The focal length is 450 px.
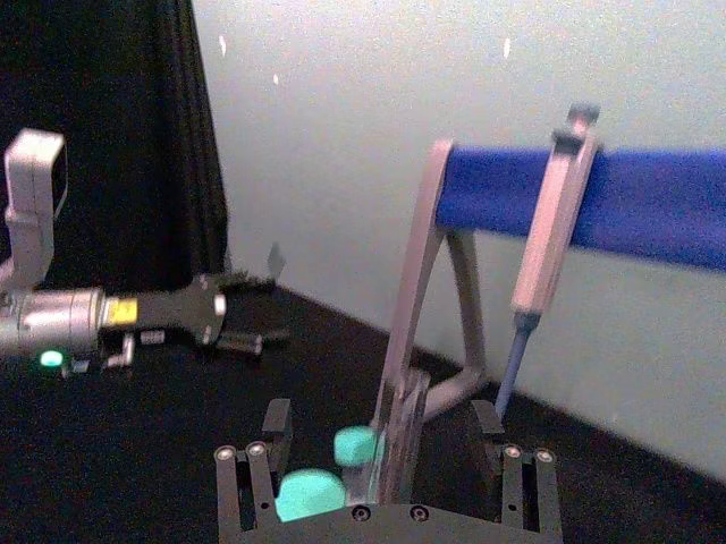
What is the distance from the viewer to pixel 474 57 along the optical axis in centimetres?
46.7

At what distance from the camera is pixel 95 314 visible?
0.348 metres

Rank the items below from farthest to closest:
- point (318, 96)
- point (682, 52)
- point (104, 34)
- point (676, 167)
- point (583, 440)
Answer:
1. point (104, 34)
2. point (318, 96)
3. point (583, 440)
4. point (682, 52)
5. point (676, 167)

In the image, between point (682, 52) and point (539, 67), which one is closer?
point (682, 52)

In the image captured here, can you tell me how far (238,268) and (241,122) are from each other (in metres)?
0.314

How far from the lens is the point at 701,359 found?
1.206 feet

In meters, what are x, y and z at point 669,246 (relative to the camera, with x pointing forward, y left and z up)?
(0.259, -0.181, 0.015)

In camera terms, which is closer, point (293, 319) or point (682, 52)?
point (682, 52)

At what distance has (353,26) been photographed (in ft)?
1.923

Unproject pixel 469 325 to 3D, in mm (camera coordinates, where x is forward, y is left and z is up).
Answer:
(483, -117, -58)

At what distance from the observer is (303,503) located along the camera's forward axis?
19.4 cm

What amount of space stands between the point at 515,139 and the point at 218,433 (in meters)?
0.417

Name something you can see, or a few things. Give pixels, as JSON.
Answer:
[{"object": "tube", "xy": [391, 448]}]

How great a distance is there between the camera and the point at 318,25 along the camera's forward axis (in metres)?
0.636

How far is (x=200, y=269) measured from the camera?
98.9 centimetres

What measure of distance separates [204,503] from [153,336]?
0.456 feet

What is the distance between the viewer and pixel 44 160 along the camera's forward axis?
26.4 centimetres

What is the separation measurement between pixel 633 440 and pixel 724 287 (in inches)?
6.56
